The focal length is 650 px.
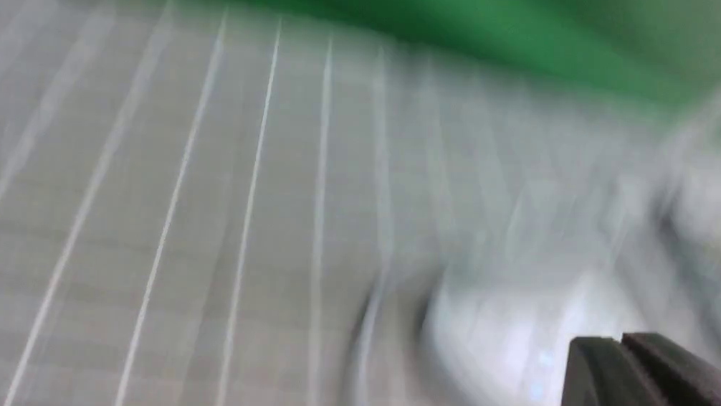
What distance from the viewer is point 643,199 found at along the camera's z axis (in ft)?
1.724

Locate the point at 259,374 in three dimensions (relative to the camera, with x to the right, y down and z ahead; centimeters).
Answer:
(-5.2, 8.9, 33.7)

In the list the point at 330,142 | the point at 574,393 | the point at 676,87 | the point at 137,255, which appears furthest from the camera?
the point at 676,87

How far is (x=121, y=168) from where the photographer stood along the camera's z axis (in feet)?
1.330

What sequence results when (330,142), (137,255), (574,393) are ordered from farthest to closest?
(330,142)
(137,255)
(574,393)

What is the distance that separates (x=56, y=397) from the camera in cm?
30.5

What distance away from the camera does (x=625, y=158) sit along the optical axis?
56.1 cm

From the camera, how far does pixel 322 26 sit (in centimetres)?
57.2

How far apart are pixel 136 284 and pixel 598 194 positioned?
35.4 cm

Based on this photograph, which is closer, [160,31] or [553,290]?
[553,290]

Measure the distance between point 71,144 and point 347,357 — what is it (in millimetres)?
217

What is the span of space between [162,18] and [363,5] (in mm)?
177

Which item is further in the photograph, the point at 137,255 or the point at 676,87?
the point at 676,87

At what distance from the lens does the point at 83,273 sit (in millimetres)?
350

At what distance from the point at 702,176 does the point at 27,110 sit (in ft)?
1.673

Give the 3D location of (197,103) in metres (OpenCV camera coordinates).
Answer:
(-0.115, -0.070, 0.462)

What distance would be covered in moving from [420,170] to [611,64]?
0.298 metres

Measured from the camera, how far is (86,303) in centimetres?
33.9

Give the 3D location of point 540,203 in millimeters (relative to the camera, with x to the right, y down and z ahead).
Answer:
(136, 0, 489)

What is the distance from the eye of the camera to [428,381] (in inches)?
14.13

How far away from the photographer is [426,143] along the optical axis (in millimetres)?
502

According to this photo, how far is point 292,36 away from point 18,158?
24.3cm
